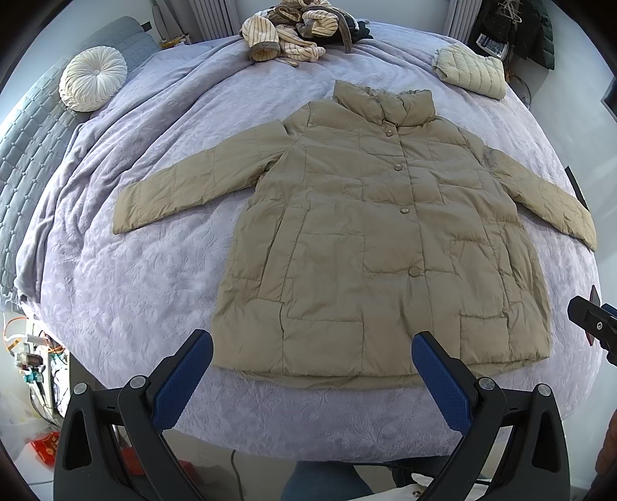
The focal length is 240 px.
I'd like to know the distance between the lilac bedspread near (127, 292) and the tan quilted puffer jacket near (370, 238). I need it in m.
~0.447 m
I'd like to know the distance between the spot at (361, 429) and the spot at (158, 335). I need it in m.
~0.342 m
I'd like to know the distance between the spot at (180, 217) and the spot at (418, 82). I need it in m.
~0.761 m
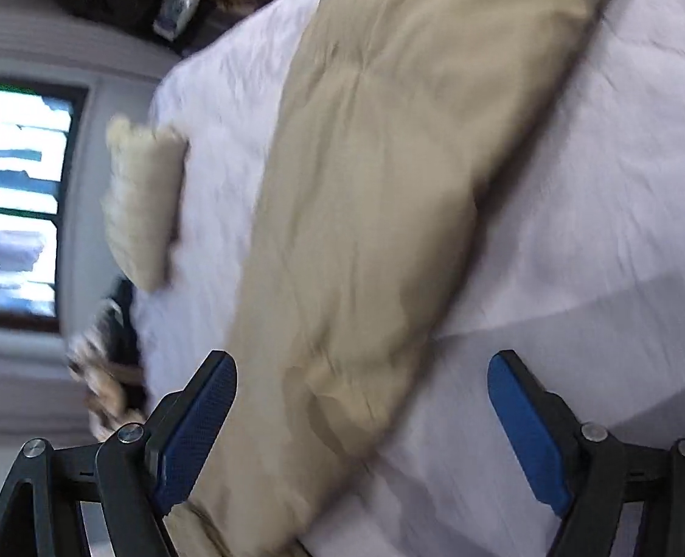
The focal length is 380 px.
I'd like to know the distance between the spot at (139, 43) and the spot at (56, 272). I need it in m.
~1.217 m
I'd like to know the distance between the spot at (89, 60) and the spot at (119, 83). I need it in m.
~0.233 m
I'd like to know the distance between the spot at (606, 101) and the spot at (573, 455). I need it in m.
~0.078 m
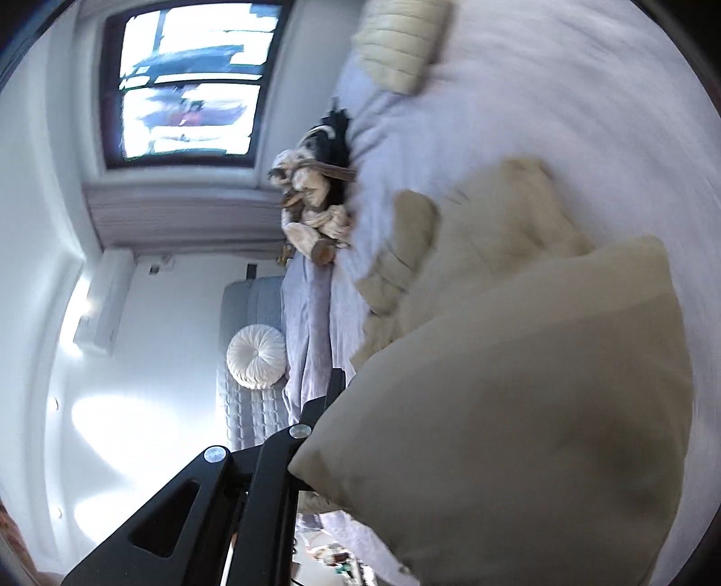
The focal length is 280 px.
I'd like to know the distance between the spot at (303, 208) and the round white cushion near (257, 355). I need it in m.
~0.864 m
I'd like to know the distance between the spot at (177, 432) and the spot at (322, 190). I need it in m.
~1.649 m
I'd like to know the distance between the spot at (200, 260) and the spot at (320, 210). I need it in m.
~1.768 m
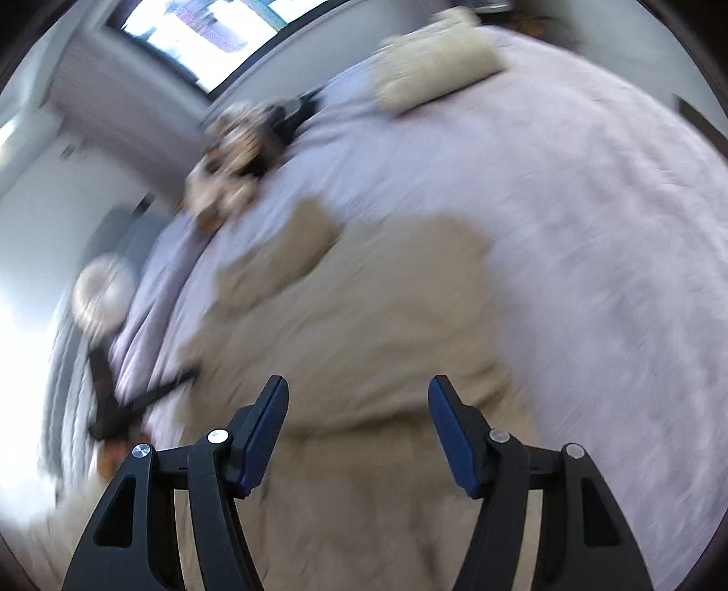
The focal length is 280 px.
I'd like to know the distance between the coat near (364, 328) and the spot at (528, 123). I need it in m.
~0.329 m
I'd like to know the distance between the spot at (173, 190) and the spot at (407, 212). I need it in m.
~2.225 m
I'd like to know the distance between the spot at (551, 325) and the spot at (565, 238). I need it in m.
~0.079 m
